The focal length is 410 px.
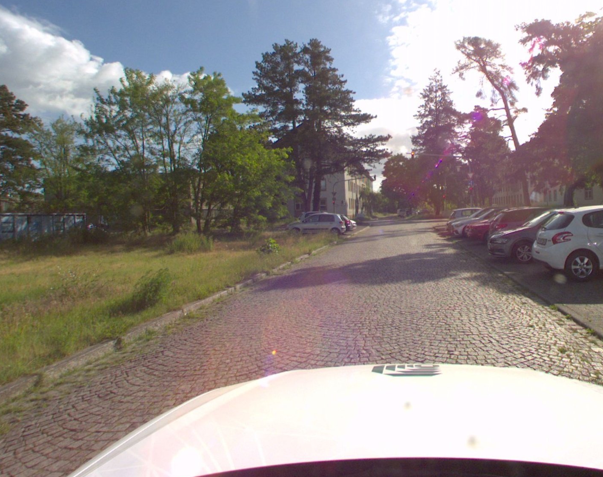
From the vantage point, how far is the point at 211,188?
27.7 metres

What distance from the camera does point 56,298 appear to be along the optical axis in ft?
26.1

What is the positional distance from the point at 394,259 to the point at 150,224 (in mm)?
16403

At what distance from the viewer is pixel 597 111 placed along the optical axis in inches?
824

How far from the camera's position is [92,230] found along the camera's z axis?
2509 centimetres

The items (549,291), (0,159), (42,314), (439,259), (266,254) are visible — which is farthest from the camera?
(0,159)

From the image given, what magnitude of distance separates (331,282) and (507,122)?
37840mm

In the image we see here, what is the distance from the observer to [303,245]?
59.0 ft

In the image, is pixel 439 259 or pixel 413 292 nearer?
pixel 413 292

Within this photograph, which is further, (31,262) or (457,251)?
(31,262)

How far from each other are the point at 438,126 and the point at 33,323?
6271 centimetres

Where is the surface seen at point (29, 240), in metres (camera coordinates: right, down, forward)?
(-12.13, -0.03, 22.92)

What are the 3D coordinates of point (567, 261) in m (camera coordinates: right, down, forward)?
(5.24, 0.49, 7.27)

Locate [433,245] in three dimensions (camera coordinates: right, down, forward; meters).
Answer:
(5.54, 0.33, 16.47)

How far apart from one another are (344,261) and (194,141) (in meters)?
18.2

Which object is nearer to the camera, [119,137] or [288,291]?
[288,291]

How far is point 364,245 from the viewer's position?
1868 centimetres

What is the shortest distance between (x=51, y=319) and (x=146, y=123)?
929 inches

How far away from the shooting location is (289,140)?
42900mm

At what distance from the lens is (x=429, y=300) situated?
21.7 feet

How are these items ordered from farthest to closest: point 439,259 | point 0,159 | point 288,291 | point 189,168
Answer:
point 0,159
point 189,168
point 439,259
point 288,291

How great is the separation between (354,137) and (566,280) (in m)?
44.3

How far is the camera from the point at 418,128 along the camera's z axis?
67585 mm
